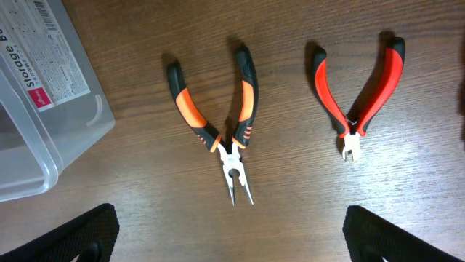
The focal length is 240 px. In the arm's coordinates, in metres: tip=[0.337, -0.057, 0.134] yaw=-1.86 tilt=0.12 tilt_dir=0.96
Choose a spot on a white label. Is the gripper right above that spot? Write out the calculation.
White label: at (31, 26)
Spot straight below the gripper: (247, 115)
Gap right in the picture ≈ -0.158 m
Gap up in the picture ≈ 0.072 m
Picture right, in the arm's axes = (cos(yaw), sin(yaw)) = (cos(-1.86), sin(-1.86)) = (-0.285, -0.958)
Picture up, in the arm's axes = (-sin(yaw), cos(yaw)) = (0.958, -0.285)
Move = gap right · picture right + gap up · picture up = -0.158 · (-0.285, -0.958) + 0.072 · (0.958, -0.285) = (0.114, 0.131) m
Target = tip + move = (0.337, -0.057) + (0.114, 0.131) = (0.451, 0.074) m
Distance to move = √(0.114² + 0.131²) = 0.174 m
Lined up (within 0.02 m)? 0.174 ≥ 0.02, so no
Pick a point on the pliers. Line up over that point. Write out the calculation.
Pliers: at (207, 133)
Spot straight below the gripper: (247, 115)
Gap right in the picture ≈ -0.037 m
Gap up in the picture ≈ -0.020 m
Picture right, in the arm's axes = (cos(yaw), sin(yaw)) = (cos(-1.86), sin(-1.86)) = (-0.285, -0.958)
Picture up, in the arm's axes = (-sin(yaw), cos(yaw)) = (0.958, -0.285)
Move = gap right · picture right + gap up · picture up = -0.037 · (-0.285, -0.958) + (-0.020) · (0.958, -0.285) = (-0.009, 0.041) m
Target = tip + move = (0.337, -0.057) + (-0.009, 0.041) = (0.328, -0.016) m
Distance to move = √((-0.009)² + 0.041²) = 0.042 m
Lined up already (within 0.02 m)? 0.042 ≥ 0.02, so no
